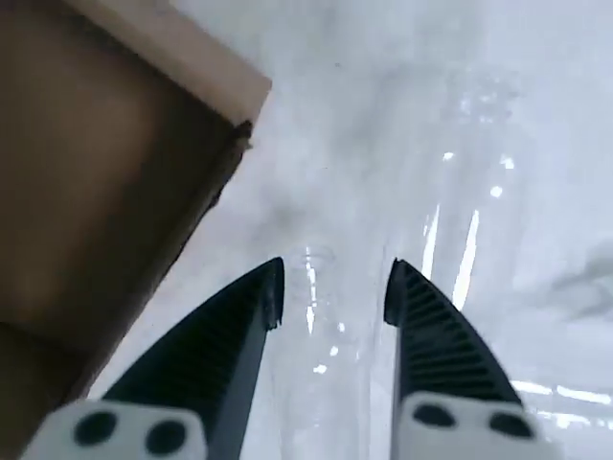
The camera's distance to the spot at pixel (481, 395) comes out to 85 millimetres.
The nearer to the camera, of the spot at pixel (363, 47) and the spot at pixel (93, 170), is the spot at pixel (363, 47).
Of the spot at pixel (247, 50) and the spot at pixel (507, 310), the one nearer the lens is the spot at pixel (247, 50).
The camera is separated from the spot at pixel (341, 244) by 173 millimetres.
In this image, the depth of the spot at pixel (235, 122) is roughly 158 millimetres.
